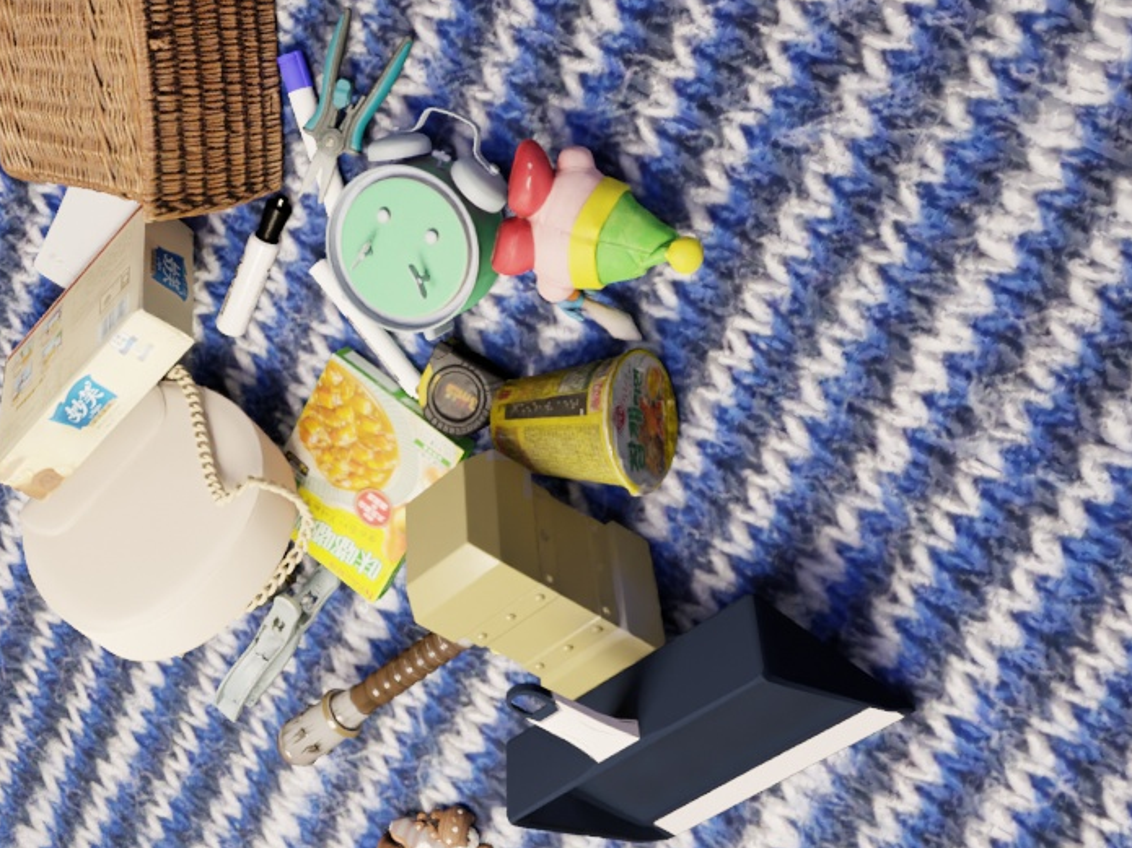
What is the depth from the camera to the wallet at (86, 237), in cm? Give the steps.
Edge pixels: (115, 196), (43, 277)
True size across the view ≈ 9.1 cm
Size in the image = √((115 − 43)² + (277 − 196)²) = 108 px
Focal length ≈ 1490 px
Depth = focal length × true size ÷ size in the image = 1490 × 9.1 ÷ 108 = 125.5 cm
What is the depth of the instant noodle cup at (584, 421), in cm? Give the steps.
Edge pixels: (490, 421), (679, 421)
True size across the view ≈ 13.3 cm
Size in the image = 679 − 490 = 189 px
Depth = focal length × true size ÷ size in the image = 1490 × 13.3 ÷ 189 = 104.9 cm
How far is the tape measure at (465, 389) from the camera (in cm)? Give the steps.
Edge pixels: (477, 355), (440, 430)
True size across the view ≈ 6.3 cm
Size in the image = √((477 − 440)² + (430 − 355)²) = 84 px
Depth = focal length × true size ÷ size in the image = 1490 × 6.3 ÷ 84 = 111.8 cm
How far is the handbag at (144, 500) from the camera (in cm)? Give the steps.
Edge pixels: (67, 623), (269, 436)
True size across the view ≈ 21.7 cm
Size in the image = √((269 − 67)² + (623 − 436)²) = 275 px
Depth = focal length × true size ÷ size in the image = 1490 × 21.7 ÷ 275 = 117.6 cm
